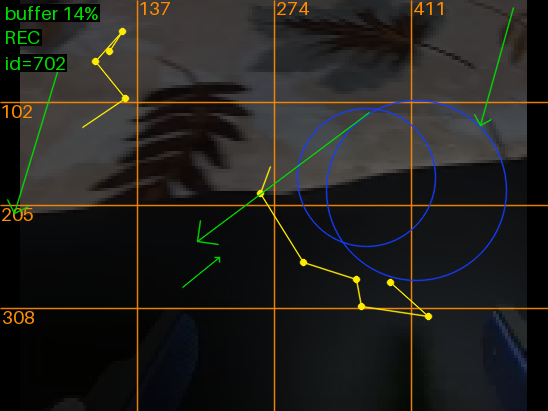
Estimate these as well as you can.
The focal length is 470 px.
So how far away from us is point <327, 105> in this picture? About 0.250 m
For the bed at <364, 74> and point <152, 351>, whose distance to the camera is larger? The bed at <364, 74>
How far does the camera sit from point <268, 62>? About 0.276 m
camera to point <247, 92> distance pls About 0.255 m
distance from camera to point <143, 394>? About 0.084 m
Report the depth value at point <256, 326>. About 0.137 m
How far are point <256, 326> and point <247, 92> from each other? About 0.155 m
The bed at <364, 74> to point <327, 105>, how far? About 0.040 m
